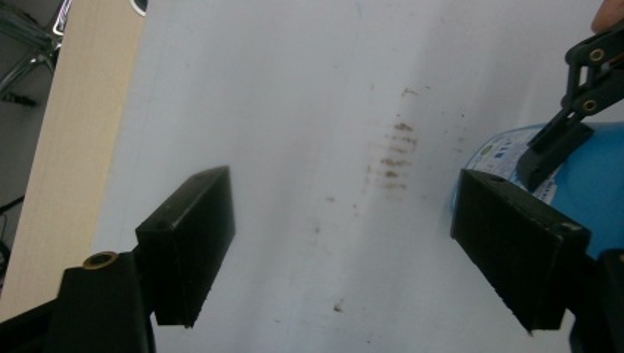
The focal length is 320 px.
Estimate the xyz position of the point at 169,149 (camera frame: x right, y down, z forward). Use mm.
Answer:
(-137, -26, 306)

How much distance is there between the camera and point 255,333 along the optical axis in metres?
0.301

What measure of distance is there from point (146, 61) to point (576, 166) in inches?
13.51

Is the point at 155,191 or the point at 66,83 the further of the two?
the point at 66,83

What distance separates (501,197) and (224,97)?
27.2 centimetres

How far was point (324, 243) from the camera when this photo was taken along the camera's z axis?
299mm

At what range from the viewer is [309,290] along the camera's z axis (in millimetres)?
300

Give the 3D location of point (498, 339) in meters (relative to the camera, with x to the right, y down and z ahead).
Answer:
(0.172, 0.150, 0.293)

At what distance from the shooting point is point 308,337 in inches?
11.79

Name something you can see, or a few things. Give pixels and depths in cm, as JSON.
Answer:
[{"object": "bottle", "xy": [589, 183], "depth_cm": 13.9}]

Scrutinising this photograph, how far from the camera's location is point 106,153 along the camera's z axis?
12.99 inches

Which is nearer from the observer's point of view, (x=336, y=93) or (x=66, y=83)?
(x=336, y=93)

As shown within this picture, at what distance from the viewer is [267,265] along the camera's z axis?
0.988ft

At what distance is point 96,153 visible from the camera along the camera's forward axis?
0.330 meters

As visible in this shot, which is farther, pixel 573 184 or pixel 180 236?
pixel 573 184

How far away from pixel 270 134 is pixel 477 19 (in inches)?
8.68

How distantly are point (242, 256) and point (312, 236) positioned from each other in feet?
0.229

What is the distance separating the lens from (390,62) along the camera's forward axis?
29.7 cm
